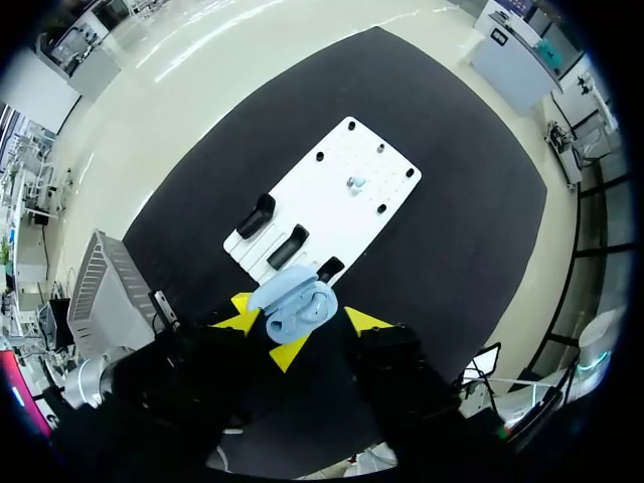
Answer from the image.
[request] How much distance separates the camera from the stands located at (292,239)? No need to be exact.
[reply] approximately 28 centimetres
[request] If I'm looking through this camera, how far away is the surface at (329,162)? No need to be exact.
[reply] approximately 31 centimetres
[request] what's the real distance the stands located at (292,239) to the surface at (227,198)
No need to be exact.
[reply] approximately 13 centimetres
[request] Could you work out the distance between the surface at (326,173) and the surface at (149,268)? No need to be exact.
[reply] approximately 36 centimetres
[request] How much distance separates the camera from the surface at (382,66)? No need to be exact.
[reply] approximately 34 centimetres
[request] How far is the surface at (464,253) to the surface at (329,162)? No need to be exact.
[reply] approximately 27 centimetres
